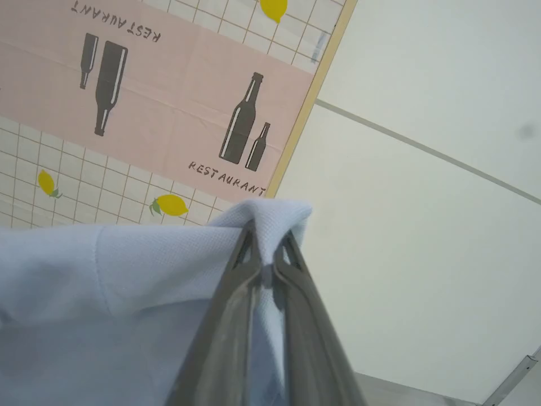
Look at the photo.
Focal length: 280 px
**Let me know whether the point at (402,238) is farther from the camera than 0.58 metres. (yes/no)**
yes

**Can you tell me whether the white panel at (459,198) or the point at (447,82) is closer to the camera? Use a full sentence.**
Of the white panel at (459,198) and the point at (447,82), the camera is closer to the point at (447,82).

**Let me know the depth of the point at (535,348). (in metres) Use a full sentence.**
The point at (535,348) is at a depth of 1.001 metres.

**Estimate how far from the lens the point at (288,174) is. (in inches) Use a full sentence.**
The z-distance from the camera to the point at (288,174) is 27.6 inches.

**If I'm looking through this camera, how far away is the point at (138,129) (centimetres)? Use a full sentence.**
The camera sees the point at (138,129) at a depth of 57.6 centimetres.

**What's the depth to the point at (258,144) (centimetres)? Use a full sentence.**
The depth of the point at (258,144) is 60.3 centimetres.

